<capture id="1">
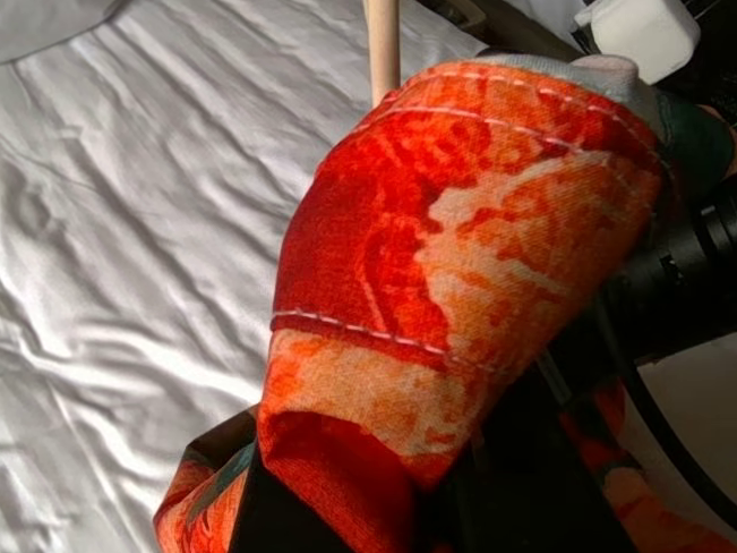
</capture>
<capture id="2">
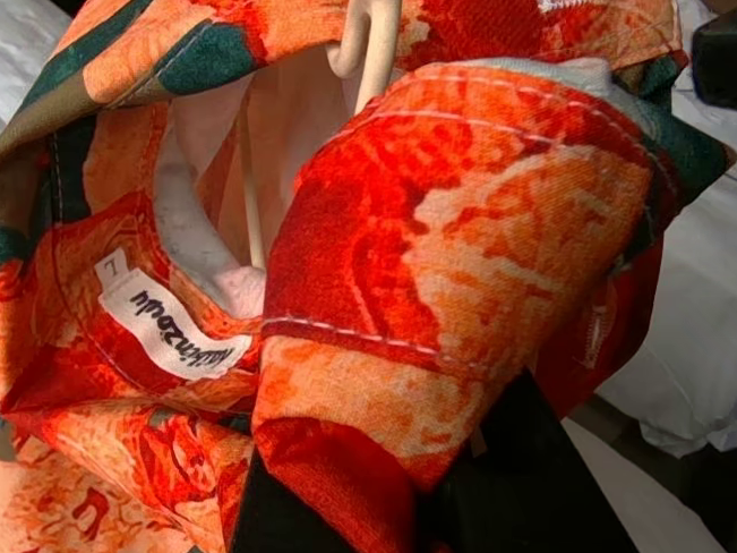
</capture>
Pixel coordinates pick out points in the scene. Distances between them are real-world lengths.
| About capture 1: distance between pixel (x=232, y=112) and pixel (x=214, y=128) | 3.0 centimetres |
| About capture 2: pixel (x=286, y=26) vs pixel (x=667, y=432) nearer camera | Pixel (x=286, y=26) |
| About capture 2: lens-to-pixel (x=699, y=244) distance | 103.8 centimetres |
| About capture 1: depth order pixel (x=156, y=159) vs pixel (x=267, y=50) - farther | Pixel (x=267, y=50) |
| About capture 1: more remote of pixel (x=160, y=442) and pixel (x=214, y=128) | Pixel (x=214, y=128) |
